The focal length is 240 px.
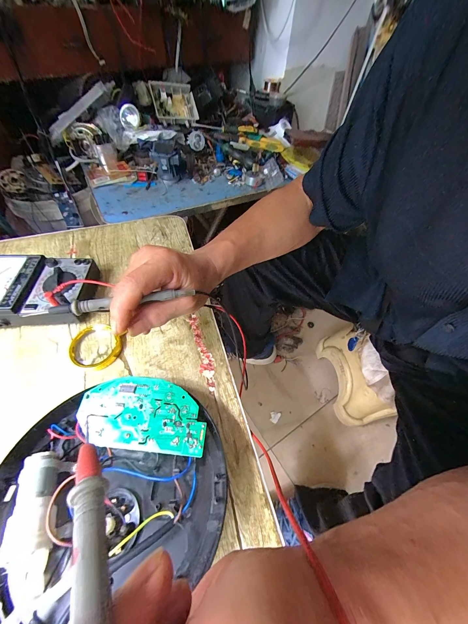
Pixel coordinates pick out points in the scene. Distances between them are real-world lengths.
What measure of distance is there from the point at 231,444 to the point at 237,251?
24.1cm

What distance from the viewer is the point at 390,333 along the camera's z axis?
1.481 feet

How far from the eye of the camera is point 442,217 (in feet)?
0.756

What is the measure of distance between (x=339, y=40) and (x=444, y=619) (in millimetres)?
1258

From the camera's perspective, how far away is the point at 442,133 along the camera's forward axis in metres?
0.208

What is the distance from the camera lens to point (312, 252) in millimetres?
437

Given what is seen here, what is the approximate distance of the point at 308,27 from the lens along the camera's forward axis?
77.4 centimetres

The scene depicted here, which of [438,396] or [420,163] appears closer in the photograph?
[420,163]

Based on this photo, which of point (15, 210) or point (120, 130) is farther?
point (15, 210)

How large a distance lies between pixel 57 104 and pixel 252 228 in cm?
81.0

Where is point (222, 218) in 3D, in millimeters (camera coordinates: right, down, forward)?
(-42, -330, 860)

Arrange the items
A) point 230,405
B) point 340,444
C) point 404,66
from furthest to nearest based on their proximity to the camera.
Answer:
point 340,444, point 230,405, point 404,66

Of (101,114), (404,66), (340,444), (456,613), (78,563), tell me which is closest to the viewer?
(78,563)

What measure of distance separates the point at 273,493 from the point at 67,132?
105.7cm

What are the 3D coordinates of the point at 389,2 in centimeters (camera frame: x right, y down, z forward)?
(49.4, -98.3, 77.3)

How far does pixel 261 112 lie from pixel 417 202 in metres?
0.771

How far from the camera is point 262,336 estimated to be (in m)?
0.706

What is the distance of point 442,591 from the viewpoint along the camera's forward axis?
114 millimetres

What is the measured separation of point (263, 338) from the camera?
728 millimetres

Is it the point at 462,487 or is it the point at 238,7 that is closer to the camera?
the point at 462,487

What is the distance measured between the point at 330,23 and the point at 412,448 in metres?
1.155

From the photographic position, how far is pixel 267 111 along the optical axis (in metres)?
0.795

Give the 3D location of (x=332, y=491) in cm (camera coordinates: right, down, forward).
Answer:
(23.0, 42.0, 57.0)
